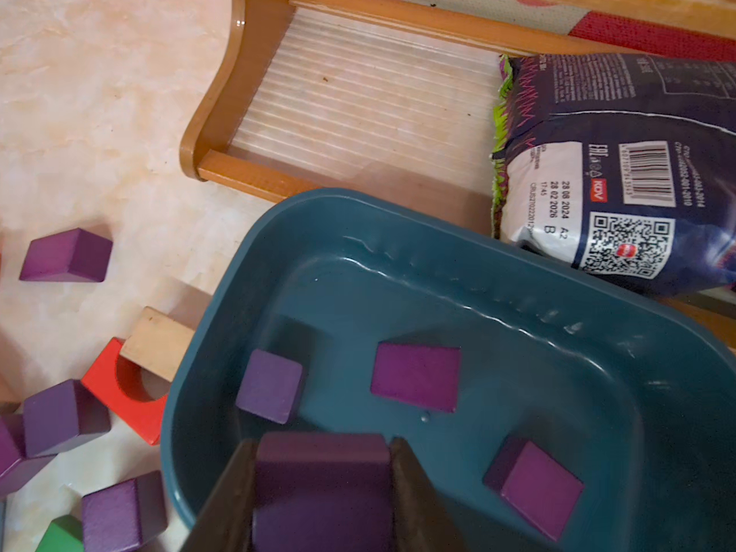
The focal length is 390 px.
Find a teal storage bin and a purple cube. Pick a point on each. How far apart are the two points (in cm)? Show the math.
Teal storage bin: at (589, 373), depth ≈ 22.5 cm
Purple cube: at (528, 478), depth ≈ 18.6 cm
Difference in the image plane ≈ 6.6 cm
Depth difference = 22.5 − 18.6 = 3.9 cm
Distance = √(difference in the image plane² + depth difference²) = √(6.6² + 3.9²) = 7.7 cm
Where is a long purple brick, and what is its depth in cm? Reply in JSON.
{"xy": [322, 523], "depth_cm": 8.0}
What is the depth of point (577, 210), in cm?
18.8
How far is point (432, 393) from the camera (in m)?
0.205
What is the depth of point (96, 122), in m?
0.321
